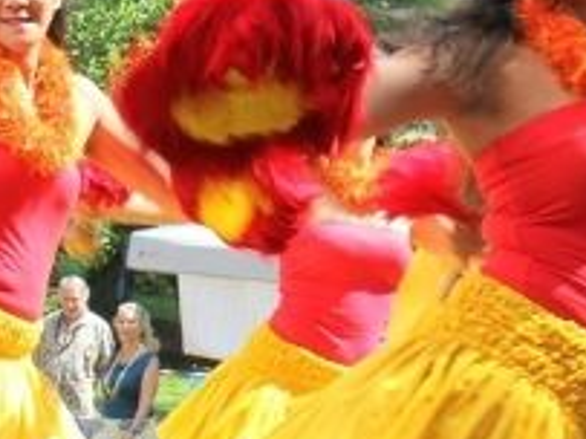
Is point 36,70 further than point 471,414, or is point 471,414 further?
point 36,70

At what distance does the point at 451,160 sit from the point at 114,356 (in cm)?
1019

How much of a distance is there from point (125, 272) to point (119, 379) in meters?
8.51

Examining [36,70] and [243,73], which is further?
[36,70]

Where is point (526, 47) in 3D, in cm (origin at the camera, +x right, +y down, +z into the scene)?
(31, -23, 349)

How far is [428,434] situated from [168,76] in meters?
0.62

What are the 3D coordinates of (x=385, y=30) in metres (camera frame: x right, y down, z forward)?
(0.12, -0.25, 3.46)

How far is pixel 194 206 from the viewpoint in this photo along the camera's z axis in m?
3.19

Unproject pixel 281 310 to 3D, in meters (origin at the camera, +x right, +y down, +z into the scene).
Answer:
(-0.03, 0.23, 6.49)

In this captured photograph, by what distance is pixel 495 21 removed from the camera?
3516 millimetres

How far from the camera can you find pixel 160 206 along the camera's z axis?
220 inches

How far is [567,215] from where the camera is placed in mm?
3434

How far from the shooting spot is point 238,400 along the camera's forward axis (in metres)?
6.32

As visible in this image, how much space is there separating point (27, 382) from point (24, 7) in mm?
792

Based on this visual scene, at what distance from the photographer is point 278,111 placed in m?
3.05

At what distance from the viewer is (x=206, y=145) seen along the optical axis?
309cm

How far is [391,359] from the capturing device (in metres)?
3.49

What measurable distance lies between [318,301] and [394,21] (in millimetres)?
2943

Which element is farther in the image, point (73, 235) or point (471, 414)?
point (73, 235)

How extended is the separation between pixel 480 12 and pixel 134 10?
61.0ft

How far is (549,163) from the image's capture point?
3.44 metres
